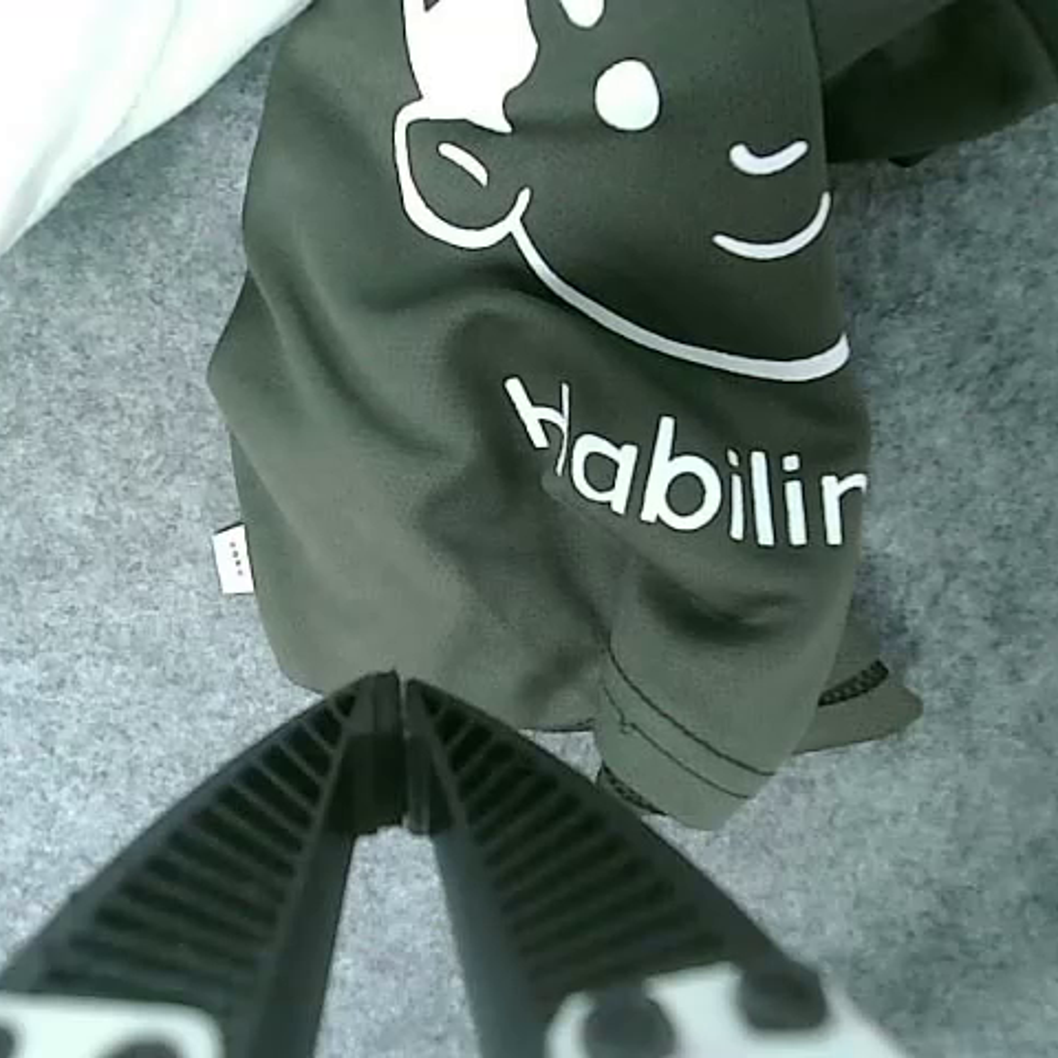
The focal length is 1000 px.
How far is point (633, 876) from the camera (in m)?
0.092
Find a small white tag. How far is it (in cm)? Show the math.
Pixel: (232, 545)
Endpoints: (228, 531), (238, 594)
Size in pixels = √((238 - 228)² + (594 - 531)²) = 64 px
Actual size ≈ 1.2 cm
Depth = focal length · actual size / size in pixels = 1000 · 1.2 / 64 = 18.8 cm
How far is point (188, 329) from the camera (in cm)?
18.0
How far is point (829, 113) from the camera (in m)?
0.151
